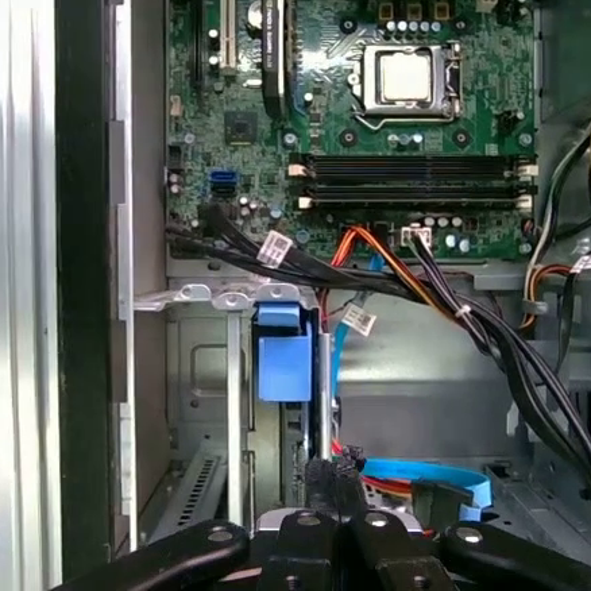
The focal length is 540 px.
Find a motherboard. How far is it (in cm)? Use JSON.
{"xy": [351, 78], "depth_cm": 35.3}
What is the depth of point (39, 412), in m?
0.375
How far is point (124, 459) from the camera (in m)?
0.207
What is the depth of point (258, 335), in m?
0.219
